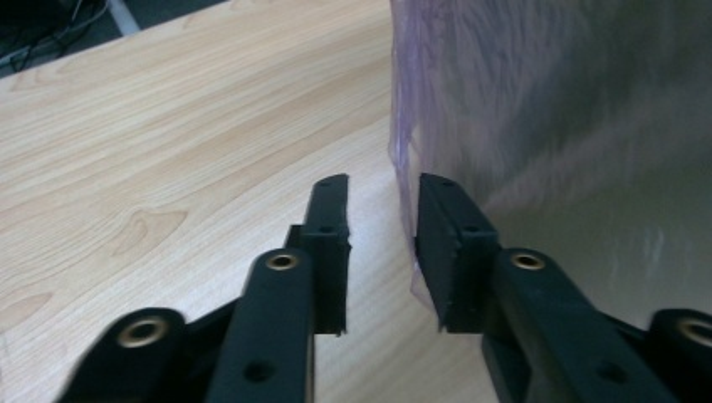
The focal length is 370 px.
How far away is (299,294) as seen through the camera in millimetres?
65

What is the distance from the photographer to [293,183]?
0.196 meters

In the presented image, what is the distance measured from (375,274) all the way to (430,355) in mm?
41

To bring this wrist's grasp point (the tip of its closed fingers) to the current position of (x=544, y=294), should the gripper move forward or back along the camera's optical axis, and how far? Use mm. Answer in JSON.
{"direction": "back", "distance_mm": 49}

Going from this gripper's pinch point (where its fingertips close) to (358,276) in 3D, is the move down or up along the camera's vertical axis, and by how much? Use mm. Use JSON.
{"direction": "down", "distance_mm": 32}

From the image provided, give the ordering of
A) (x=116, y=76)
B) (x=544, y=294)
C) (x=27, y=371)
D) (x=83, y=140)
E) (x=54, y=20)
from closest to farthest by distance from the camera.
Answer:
(x=544, y=294)
(x=27, y=371)
(x=83, y=140)
(x=116, y=76)
(x=54, y=20)

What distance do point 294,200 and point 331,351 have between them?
7.8 centimetres

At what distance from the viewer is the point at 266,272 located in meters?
0.071

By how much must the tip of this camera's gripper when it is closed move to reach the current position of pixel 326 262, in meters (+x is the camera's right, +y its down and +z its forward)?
(-0.016, 0.011, -0.032)

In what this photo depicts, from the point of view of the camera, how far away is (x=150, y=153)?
209 mm

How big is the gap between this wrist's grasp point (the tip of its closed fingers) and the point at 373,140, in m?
0.109

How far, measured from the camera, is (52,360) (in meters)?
0.147

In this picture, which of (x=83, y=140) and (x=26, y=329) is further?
(x=83, y=140)

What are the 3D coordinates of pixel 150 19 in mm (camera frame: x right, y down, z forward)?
(-845, -750, 1484)

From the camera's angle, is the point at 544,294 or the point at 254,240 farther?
the point at 254,240

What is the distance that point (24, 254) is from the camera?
174 millimetres

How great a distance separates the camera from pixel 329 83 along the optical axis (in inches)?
9.55

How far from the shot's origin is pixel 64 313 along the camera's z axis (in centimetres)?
15.7

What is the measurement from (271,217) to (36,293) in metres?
0.109

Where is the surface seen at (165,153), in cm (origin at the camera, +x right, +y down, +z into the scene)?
(-11.0, -2.8, 20.9)

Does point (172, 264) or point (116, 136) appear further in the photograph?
point (116, 136)

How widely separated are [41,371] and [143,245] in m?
0.060

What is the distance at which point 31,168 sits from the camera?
8.03 inches

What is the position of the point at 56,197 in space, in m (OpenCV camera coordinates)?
(-0.160, -0.002, 0.192)

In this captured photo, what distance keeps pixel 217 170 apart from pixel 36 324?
0.103 m

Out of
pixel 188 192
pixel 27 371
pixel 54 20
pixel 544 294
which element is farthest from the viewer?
pixel 54 20
